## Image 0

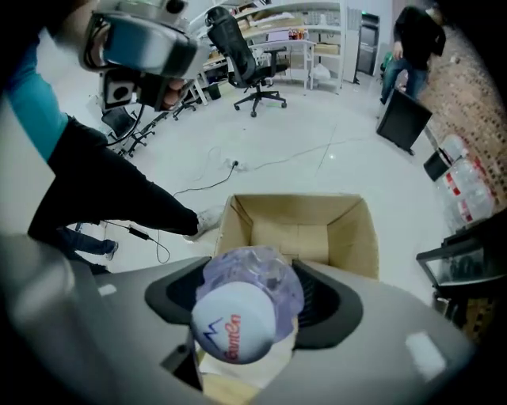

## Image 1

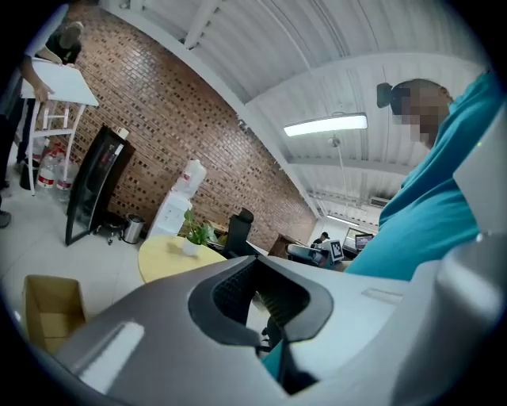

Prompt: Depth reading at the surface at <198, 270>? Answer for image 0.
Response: Roughly 7.8 centimetres.

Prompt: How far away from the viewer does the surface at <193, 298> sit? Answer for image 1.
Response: Roughly 5.3 centimetres.

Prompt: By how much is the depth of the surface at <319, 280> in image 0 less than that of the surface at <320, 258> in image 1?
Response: 25.7 centimetres.

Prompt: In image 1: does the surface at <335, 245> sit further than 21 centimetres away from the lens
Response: Yes.

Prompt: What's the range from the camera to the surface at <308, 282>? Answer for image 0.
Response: Roughly 7.3 centimetres.

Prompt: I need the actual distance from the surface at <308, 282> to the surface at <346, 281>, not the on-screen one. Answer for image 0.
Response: Roughly 2.8 centimetres.

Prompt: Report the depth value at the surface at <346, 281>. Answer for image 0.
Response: Roughly 5.3 centimetres.

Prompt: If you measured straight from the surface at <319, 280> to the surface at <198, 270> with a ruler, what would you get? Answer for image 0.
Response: Roughly 8.6 centimetres.

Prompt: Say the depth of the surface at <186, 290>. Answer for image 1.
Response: Roughly 5.7 centimetres.

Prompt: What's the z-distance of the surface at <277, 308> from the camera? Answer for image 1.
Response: Roughly 7.8 centimetres.

